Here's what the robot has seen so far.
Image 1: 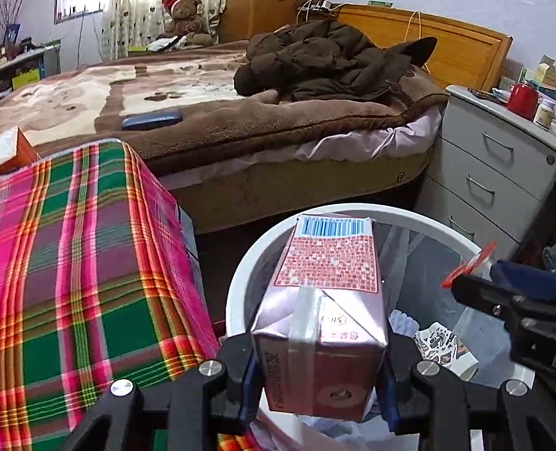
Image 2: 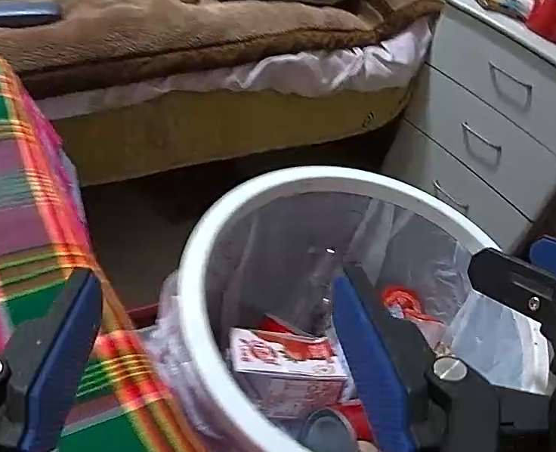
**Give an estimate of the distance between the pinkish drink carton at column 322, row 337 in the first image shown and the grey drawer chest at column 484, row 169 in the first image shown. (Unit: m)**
0.823m.

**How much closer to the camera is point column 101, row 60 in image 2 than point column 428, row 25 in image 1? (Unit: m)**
0.468m.

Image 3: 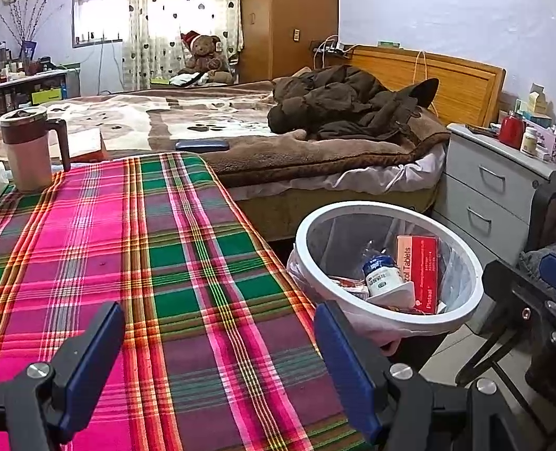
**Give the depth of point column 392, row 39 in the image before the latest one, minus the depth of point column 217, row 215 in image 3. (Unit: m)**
0.446m.

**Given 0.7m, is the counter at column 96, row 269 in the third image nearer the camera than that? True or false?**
True.

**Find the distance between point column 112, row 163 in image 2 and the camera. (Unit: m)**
0.646m.

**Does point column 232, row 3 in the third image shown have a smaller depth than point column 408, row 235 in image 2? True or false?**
False.

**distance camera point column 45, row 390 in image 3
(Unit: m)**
0.056m.

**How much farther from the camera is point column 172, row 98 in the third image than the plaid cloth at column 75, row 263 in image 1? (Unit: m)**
1.369m.

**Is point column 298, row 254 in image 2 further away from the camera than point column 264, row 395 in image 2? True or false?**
True.

